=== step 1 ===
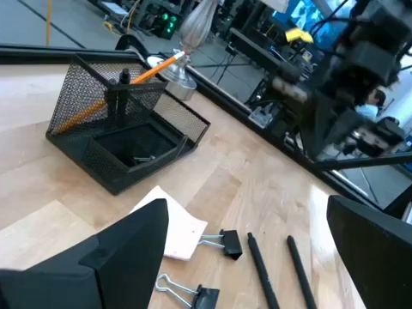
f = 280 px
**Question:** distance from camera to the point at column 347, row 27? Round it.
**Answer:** About 15 in

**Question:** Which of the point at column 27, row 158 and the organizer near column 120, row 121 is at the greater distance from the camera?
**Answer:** The organizer near column 120, row 121

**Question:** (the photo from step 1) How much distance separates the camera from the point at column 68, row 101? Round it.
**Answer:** About 11 in

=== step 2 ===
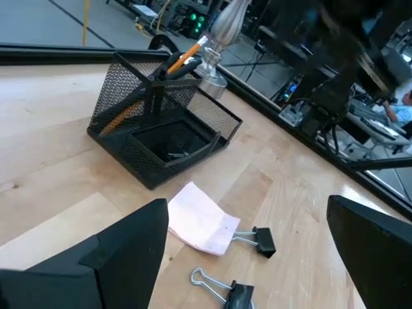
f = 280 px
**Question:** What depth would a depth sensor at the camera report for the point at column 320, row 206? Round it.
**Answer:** About 18 in

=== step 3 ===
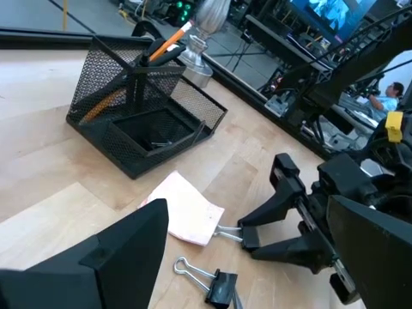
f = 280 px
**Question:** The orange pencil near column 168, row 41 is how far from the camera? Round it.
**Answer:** About 13 in

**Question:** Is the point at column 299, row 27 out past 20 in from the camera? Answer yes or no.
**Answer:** Yes

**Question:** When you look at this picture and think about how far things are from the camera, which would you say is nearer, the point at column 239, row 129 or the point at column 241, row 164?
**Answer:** The point at column 241, row 164

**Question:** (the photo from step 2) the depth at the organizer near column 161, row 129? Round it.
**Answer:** About 14 in

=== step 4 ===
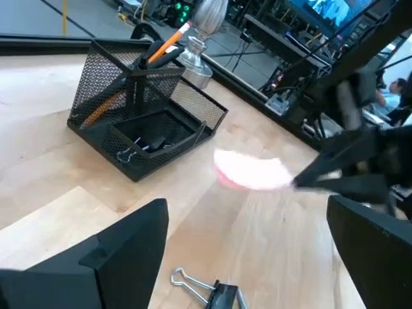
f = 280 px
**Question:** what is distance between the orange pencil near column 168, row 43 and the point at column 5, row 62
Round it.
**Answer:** About 8 in

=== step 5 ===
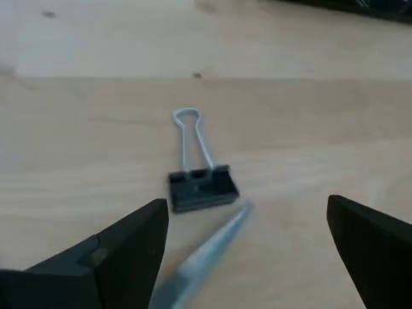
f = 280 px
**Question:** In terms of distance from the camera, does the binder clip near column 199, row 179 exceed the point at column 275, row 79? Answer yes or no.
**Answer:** No

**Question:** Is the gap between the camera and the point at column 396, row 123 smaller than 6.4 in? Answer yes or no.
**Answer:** No

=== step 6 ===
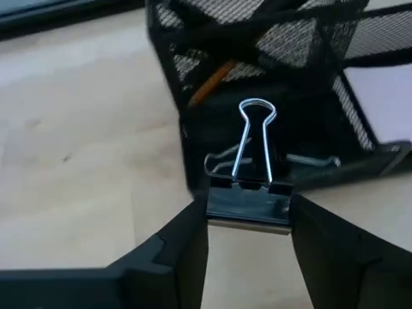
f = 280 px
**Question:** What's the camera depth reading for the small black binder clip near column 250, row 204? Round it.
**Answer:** About 4 in

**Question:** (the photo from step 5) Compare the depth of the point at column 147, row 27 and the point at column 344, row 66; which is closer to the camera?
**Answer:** The point at column 147, row 27

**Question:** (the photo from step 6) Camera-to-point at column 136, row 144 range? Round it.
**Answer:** About 9 in

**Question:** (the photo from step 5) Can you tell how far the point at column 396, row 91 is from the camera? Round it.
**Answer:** About 8 in

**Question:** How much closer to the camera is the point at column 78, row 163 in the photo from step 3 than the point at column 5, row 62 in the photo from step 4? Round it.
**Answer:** 3 in

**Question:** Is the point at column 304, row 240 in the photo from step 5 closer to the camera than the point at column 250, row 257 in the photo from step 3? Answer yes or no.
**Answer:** Yes

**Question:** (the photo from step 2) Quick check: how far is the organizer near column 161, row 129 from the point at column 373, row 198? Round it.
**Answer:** About 22 in

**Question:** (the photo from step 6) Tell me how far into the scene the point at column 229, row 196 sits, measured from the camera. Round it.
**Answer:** About 4 in

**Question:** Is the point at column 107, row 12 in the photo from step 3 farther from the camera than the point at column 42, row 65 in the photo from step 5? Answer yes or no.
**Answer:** Yes

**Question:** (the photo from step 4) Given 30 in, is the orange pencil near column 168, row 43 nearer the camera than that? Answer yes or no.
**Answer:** Yes

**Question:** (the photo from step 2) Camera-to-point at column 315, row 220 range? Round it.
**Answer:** About 16 in

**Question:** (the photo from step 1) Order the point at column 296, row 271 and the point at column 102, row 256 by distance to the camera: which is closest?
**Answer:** The point at column 102, row 256

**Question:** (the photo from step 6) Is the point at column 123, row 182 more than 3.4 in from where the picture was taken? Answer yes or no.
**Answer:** Yes

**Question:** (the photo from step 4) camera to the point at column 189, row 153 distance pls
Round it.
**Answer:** About 15 in

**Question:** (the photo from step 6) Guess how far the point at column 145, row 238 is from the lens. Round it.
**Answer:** About 7 in

